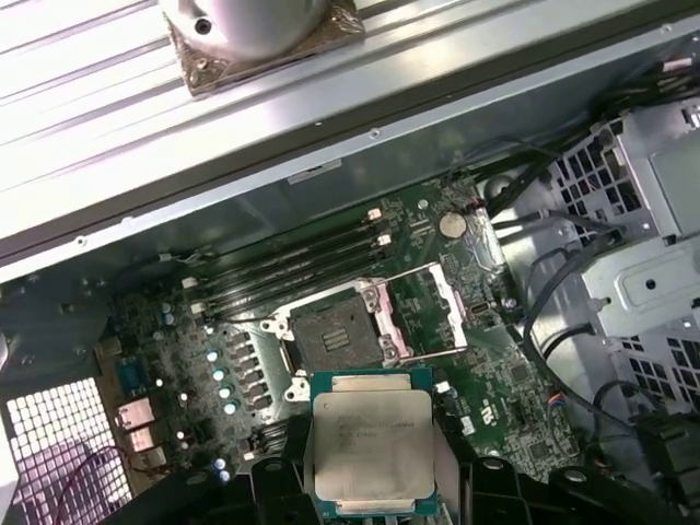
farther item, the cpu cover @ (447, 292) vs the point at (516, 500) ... The cpu cover @ (447, 292).
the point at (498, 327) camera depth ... 330 mm.
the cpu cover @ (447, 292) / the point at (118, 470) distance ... 261 mm.
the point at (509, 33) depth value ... 362 mm.
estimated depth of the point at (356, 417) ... 155 mm.
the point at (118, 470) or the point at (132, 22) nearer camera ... The point at (118, 470).
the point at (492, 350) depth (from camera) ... 328 mm.
